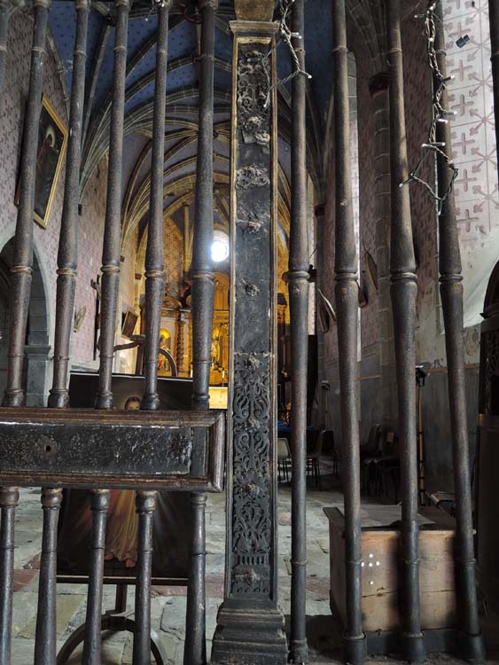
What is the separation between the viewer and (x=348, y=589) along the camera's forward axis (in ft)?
4.34

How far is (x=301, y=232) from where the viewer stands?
1452 mm

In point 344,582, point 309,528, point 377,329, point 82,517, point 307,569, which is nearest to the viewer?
point 344,582

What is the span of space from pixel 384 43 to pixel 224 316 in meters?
19.4

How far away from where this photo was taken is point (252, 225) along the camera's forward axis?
1.45 metres

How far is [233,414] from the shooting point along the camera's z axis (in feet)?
4.52

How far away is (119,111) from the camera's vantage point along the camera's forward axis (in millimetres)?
1551

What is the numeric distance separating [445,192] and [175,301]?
2508cm

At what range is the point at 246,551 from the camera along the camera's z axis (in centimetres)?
135

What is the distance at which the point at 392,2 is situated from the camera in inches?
60.6

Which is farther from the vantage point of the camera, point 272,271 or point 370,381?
point 370,381

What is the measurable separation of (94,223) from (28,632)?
470 inches

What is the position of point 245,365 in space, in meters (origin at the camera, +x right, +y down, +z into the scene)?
(-0.01, 0.09, 1.40)

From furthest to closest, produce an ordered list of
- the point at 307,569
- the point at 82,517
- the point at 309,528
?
the point at 309,528 → the point at 307,569 → the point at 82,517

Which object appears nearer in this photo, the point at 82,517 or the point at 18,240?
the point at 18,240

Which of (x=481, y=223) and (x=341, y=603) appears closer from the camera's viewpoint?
(x=341, y=603)

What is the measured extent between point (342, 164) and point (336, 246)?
0.79ft

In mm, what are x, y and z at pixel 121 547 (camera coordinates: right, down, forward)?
(-596, 1004, 2367)

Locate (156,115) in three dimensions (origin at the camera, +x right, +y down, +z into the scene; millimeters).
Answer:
(-278, -648, 1516)

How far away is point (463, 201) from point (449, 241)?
474cm

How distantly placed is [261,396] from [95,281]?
12600 mm

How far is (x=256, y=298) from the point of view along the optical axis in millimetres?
1423

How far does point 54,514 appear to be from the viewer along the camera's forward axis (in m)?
1.39
